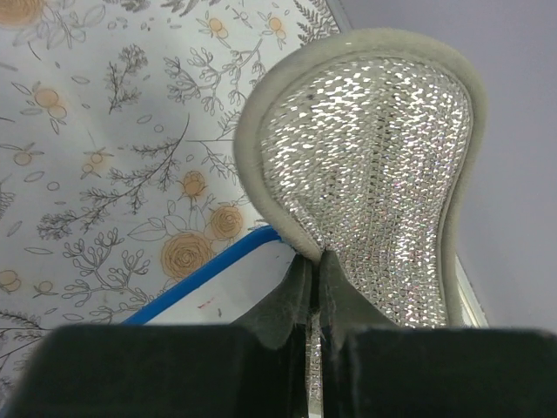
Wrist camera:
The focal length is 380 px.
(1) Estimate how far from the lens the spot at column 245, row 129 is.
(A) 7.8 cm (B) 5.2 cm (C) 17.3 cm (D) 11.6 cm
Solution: (D) 11.6 cm
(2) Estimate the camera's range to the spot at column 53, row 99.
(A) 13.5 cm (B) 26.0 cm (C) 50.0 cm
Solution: (B) 26.0 cm
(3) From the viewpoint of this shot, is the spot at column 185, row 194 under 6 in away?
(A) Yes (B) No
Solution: (B) No
